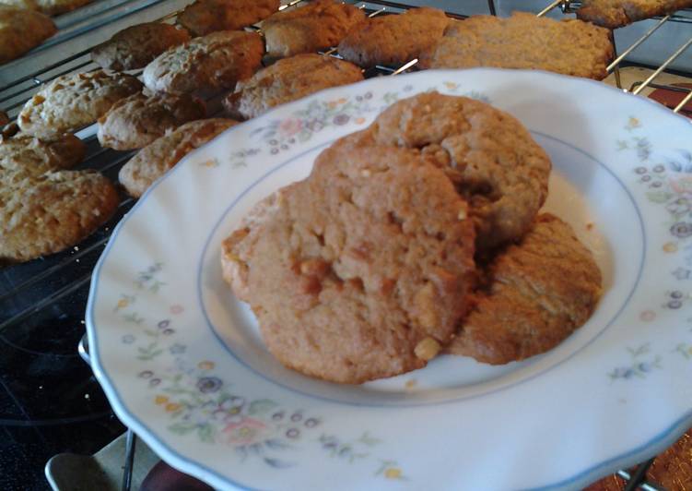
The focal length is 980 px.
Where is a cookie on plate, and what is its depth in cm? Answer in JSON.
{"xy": [357, 265], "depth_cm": 28.1}
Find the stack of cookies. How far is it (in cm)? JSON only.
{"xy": [415, 247], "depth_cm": 27.7}
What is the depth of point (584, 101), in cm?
34.3
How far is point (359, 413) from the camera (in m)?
0.27
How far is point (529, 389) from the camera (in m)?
0.26
